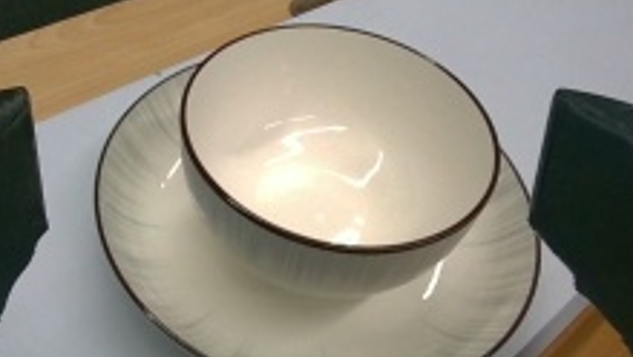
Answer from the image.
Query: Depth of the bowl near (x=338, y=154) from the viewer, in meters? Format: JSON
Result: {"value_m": 0.301}
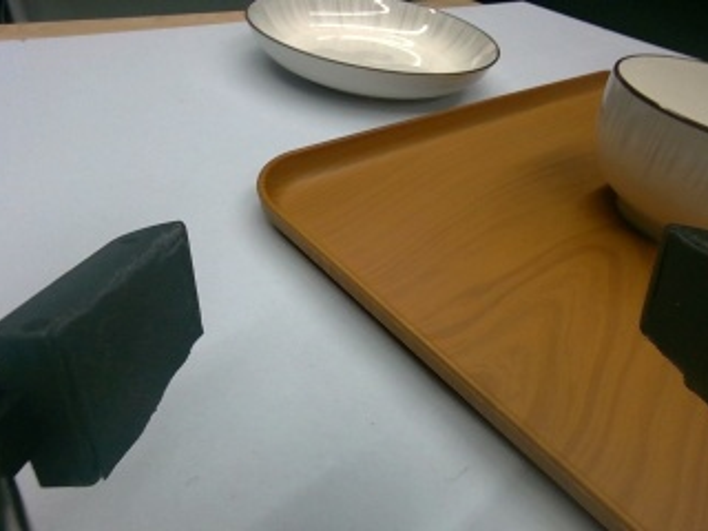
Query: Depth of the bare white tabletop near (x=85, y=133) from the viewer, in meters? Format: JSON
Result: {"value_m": 0.250}
